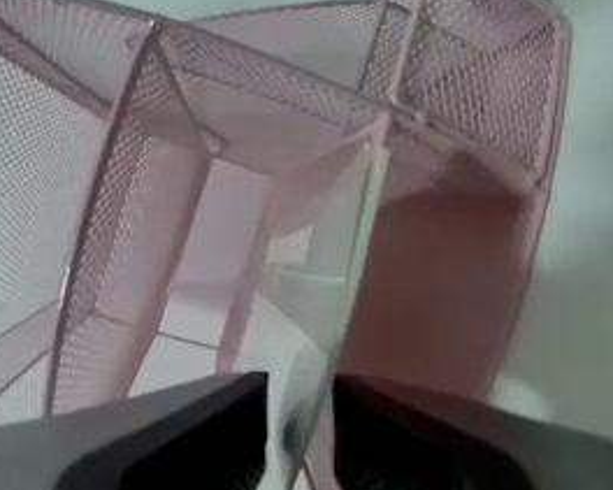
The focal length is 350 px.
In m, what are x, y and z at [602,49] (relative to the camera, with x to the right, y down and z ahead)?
(0.126, -0.080, 0.108)

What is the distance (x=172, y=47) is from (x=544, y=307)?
6.46 inches

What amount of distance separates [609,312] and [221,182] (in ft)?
1.247

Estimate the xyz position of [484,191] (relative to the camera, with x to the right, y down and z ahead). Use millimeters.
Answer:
(80, -23, 147)

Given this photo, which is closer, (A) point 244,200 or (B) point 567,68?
(B) point 567,68

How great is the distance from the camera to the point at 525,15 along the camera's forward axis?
121 mm

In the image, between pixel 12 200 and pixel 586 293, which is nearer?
pixel 586 293

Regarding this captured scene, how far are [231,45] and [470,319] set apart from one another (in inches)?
5.75

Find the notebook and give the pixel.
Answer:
(309, 356)

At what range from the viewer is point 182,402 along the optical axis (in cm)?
8.3

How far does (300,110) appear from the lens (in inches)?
5.29

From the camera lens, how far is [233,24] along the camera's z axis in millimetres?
218

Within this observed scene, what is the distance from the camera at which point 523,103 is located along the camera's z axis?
125mm

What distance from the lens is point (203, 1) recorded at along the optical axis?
1.326 ft

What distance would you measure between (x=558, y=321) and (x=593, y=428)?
0.040 metres

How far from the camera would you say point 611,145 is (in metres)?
0.104

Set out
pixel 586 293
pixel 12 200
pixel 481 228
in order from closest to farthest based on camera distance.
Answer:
pixel 586 293 → pixel 481 228 → pixel 12 200

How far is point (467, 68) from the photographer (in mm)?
119
